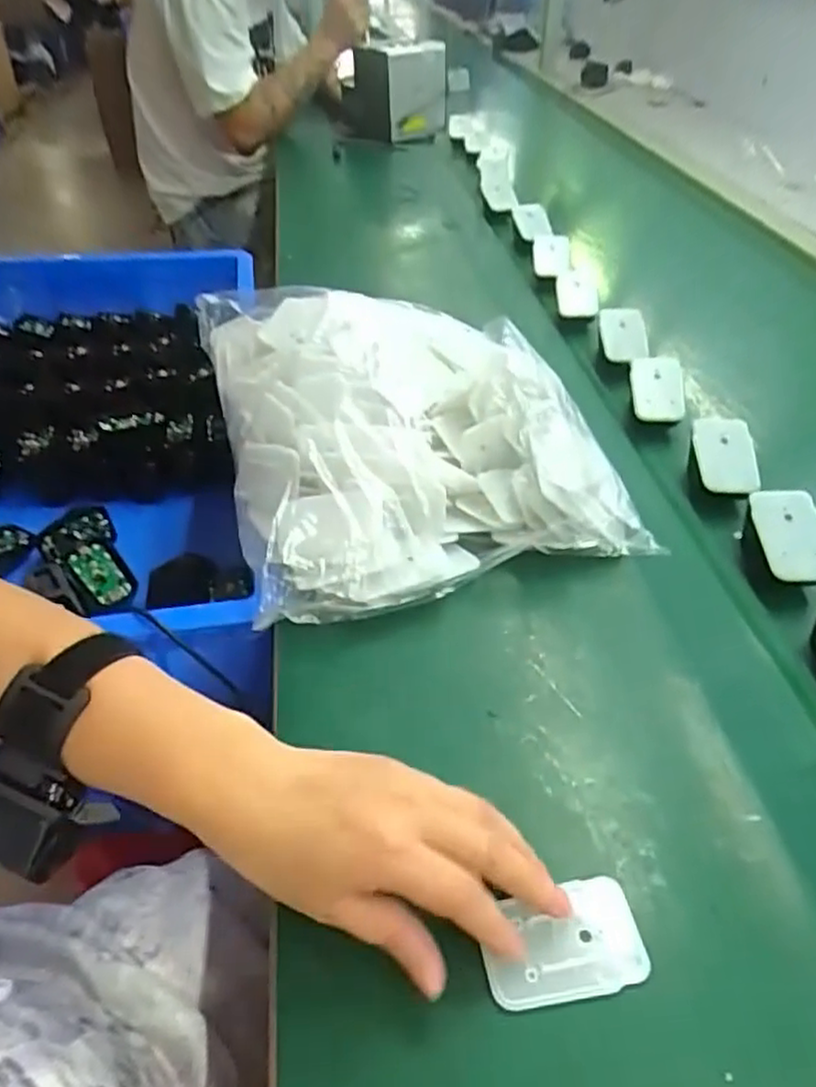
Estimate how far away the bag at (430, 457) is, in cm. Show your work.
Opposite edges: (255, 628), (663, 551)
Physical size ≈ 33.2 cm
Size in the image = √((663 − 255)² + (628 − 551)²) = 415 px
Focal length ≈ 700 px
Distance from the camera = focal length × physical size / size in the image = 700 × 33.2 / 415 = 56.0 cm
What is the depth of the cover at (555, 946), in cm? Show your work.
Opposite edges: (483, 966), (638, 928)
Physical size ≈ 7.0 cm
Size in the image = √((638 − 483)² + (966 − 928)²) = 160 px
Distance from the camera = focal length × physical size / size in the image = 700 × 7.0 / 160 = 30.6 cm
